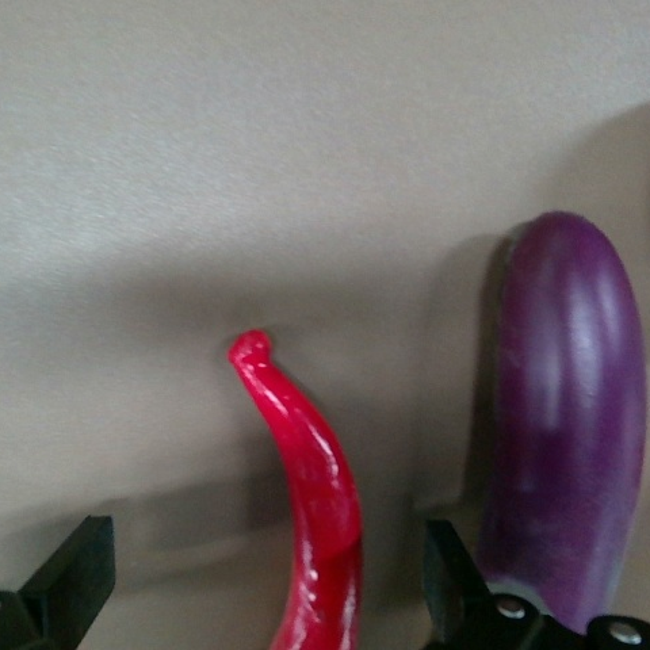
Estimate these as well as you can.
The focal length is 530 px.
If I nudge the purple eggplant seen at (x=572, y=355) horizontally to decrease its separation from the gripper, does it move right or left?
left
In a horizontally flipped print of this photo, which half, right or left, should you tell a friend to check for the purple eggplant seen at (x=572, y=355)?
left
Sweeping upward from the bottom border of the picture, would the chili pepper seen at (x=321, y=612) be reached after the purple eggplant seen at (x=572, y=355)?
no
